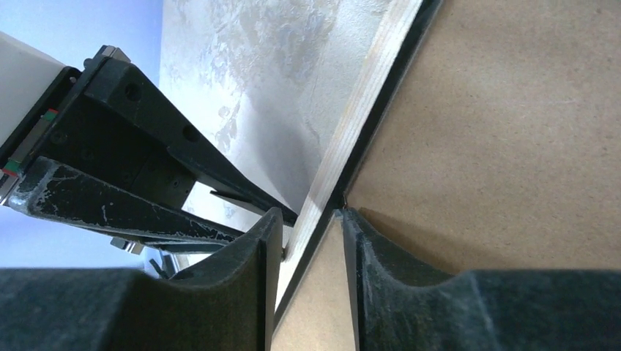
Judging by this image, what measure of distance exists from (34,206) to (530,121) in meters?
0.17

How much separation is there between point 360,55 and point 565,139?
96 mm

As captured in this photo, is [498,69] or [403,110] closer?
[498,69]

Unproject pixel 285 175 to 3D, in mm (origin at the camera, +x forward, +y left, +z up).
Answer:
(218, 21, 4)

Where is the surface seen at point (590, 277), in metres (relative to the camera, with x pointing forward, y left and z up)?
(0.034, -0.029, -0.010)

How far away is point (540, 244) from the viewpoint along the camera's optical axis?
0.09 metres

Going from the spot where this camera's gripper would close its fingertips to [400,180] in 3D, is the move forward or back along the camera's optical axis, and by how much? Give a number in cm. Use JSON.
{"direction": "back", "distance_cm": 2.1}

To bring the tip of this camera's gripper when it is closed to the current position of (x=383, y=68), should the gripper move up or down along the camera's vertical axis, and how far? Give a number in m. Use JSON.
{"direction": "up", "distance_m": 0.058}

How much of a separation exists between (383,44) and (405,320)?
95mm

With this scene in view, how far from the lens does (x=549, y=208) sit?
0.291ft

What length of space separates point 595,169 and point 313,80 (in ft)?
0.46

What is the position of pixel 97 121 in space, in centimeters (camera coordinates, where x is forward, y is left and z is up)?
(13.7, 9.5, 2.6)

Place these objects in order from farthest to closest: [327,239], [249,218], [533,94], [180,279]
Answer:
[249,218] > [327,239] > [533,94] > [180,279]

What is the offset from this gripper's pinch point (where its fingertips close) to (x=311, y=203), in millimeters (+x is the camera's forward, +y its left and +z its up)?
(15, 1, 3)

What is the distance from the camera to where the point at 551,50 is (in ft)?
0.28

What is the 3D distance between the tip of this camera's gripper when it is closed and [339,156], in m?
0.03

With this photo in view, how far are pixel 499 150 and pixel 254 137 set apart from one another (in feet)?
0.62

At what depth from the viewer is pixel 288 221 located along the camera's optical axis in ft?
0.61

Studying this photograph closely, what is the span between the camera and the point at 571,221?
0.09 meters

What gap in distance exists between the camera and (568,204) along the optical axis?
85mm

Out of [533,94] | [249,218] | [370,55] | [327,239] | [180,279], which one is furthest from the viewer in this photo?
[249,218]

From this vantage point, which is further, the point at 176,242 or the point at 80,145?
the point at 176,242

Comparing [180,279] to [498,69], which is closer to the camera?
[180,279]

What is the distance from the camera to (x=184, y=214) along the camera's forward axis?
159 mm

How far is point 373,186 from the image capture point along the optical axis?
0.14 metres

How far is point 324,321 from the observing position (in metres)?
0.18
